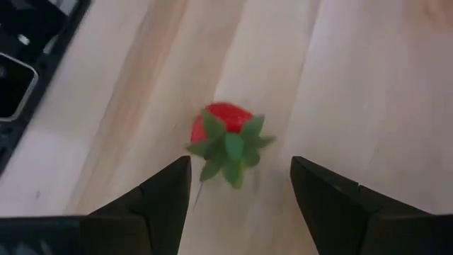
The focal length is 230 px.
<question>How far away from the viewer does the green leafy cap at (226,138) sit? Tell me briefly.</question>
<answer>The camera is 11.9 centimeters from the green leafy cap at (226,138).</answer>
<question>The green leafy cap at (226,138) on the left side of the tool?</question>
<answer>yes</answer>
<question>vertical gripper-frame offset to the green leafy cap at (226,138)? Tell me briefly.</question>
<answer>Target offset 0.8 centimeters up.</answer>
